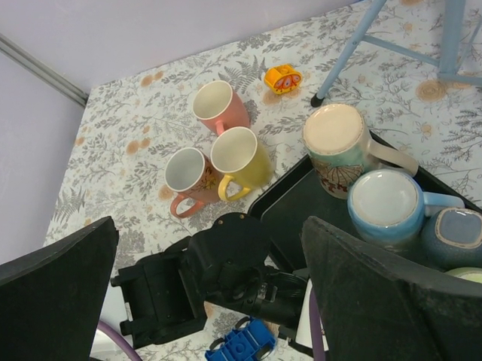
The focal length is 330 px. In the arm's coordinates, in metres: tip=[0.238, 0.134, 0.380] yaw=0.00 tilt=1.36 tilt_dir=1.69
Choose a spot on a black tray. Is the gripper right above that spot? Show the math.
Black tray: at (294, 199)
Where the gripper would land: (350, 301)
Offset right in the picture ≈ -0.058 m
Offset up in the picture ≈ 0.163 m
Picture right, in the arm's axes = (cos(yaw), sin(yaw)) = (cos(0.00), sin(0.00)) = (1.000, 0.000)
Picture up, in the arm's axes = (-sin(yaw), cos(yaw)) = (0.000, 1.000)
Move = offset right * picture right + offset up * picture up = -0.058 * (1.000, 0.000) + 0.163 * (0.000, 1.000) = (-0.058, 0.163) m
Target = tip + move = (0.238, 0.134) + (-0.058, 0.163) = (0.180, 0.297) m
Length of the move = sqrt((-0.058)^2 + 0.163^2) = 0.173 m
Lined up (within 0.02 m)? 0.173 >= 0.02, so no
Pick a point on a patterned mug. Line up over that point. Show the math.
Patterned mug: at (192, 188)
Where the gripper would land: (350, 301)
Offset right in the picture ≈ -0.192 m
Offset up in the picture ≈ 0.175 m
Picture right, in the arm's axes = (cos(yaw), sin(yaw)) = (cos(0.00), sin(0.00)) = (1.000, 0.000)
Picture up, in the arm's axes = (-sin(yaw), cos(yaw)) = (0.000, 1.000)
Move = offset right * picture right + offset up * picture up = -0.192 * (1.000, 0.000) + 0.175 * (0.000, 1.000) = (-0.192, 0.175) m
Target = tip + move = (0.238, 0.134) + (-0.192, 0.175) = (0.046, 0.309) m
Length of the move = sqrt((-0.192)^2 + 0.175^2) = 0.260 m
Lined up already (within 0.02 m)? 0.260 >= 0.02, so no
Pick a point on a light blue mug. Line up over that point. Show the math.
Light blue mug: at (389, 204)
Where the gripper would land: (350, 301)
Offset right in the picture ≈ 0.075 m
Offset up in the picture ≈ 0.094 m
Picture right, in the arm's axes = (cos(yaw), sin(yaw)) = (cos(0.00), sin(0.00)) = (1.000, 0.000)
Picture up, in the arm's axes = (-sin(yaw), cos(yaw)) = (0.000, 1.000)
Move = offset right * picture right + offset up * picture up = 0.075 * (1.000, 0.000) + 0.094 * (0.000, 1.000) = (0.075, 0.094) m
Target = tip + move = (0.238, 0.134) + (0.075, 0.094) = (0.313, 0.228) m
Length of the move = sqrt(0.075^2 + 0.094^2) = 0.120 m
Lined up already (within 0.02 m)? 0.120 >= 0.02, so no
